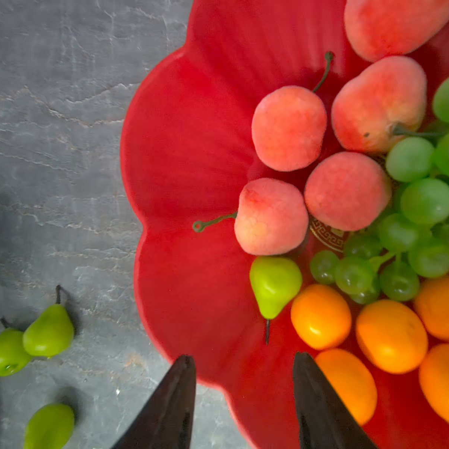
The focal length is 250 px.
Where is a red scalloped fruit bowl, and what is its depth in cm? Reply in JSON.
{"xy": [256, 45], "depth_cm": 13.8}
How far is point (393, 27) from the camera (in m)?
0.11
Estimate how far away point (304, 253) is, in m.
0.16
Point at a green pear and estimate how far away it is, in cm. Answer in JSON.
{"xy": [49, 332], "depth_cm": 18.4}
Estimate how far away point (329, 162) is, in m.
0.13
